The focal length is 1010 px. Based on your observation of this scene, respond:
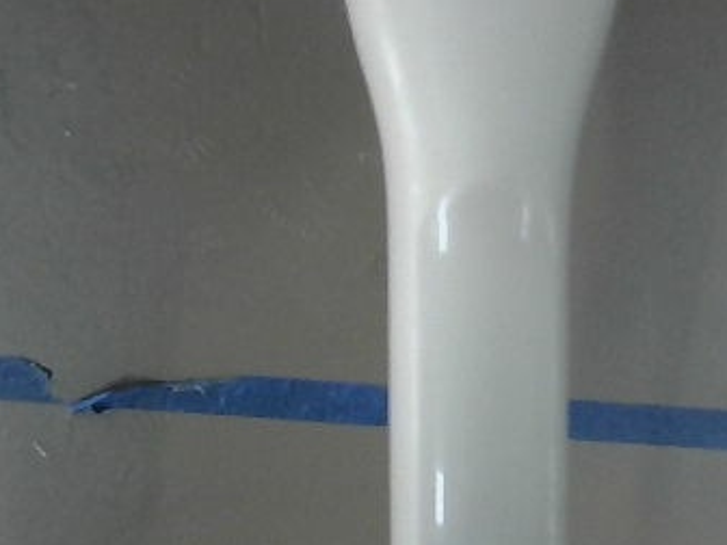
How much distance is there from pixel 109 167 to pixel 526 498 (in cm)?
10.9

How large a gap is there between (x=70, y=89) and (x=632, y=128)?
108 mm

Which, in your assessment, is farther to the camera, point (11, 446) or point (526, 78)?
point (11, 446)

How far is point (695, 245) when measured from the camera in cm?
20.8

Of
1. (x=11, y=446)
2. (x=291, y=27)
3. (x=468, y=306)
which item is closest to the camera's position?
(x=468, y=306)

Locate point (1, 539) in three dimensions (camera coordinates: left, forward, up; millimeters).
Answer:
(80, 221, -59)

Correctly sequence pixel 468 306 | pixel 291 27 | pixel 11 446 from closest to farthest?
pixel 468 306 < pixel 291 27 < pixel 11 446

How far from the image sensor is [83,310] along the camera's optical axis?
205 millimetres

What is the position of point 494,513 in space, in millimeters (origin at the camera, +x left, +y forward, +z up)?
(-17, 128, -31)

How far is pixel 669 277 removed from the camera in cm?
21.0

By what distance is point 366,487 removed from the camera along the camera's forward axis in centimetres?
22.2

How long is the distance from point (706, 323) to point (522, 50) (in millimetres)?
108

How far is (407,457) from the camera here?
0.430 feet

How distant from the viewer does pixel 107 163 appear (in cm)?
19.7

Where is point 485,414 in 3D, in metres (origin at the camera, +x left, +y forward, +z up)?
(-0.016, 0.128, -0.018)

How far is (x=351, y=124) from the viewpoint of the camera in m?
0.196

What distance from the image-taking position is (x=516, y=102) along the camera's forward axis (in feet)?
0.418

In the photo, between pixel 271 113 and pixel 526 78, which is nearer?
pixel 526 78

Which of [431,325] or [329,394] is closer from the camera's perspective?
[431,325]

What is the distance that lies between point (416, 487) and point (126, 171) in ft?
0.320

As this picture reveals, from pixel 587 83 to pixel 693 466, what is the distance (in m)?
0.122

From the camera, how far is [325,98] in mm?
195

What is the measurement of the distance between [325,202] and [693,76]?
0.248 feet
